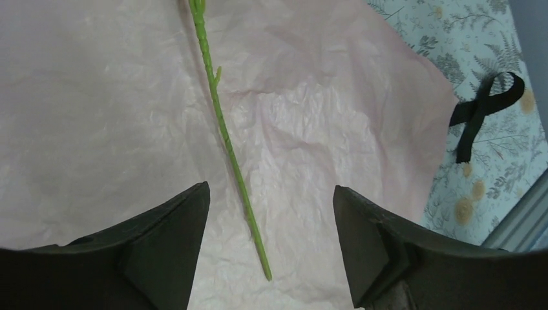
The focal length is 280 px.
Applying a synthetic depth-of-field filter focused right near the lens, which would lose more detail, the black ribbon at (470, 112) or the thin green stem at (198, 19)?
The black ribbon.
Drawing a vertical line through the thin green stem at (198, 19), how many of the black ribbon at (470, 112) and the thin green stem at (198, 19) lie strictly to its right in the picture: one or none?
One.
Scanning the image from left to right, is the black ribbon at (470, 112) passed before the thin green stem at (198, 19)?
No.
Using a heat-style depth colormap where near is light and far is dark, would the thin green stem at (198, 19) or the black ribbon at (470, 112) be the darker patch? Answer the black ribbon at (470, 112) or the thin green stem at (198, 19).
The black ribbon.
